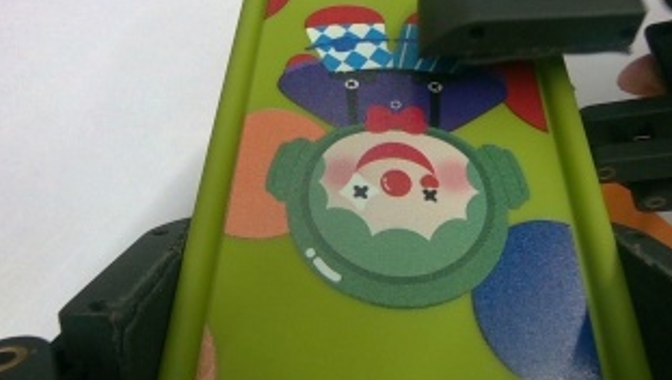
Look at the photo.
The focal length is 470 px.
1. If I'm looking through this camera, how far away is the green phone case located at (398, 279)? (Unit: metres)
Approximately 0.07 m.
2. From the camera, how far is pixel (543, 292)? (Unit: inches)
Roughly 3 in from the viewpoint.
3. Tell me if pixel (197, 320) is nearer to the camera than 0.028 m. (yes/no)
No
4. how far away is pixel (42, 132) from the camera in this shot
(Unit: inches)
Close to 9 in.
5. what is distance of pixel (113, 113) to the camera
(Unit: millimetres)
233 mm or so.
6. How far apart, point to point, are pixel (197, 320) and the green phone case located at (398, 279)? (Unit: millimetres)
About 30 mm.
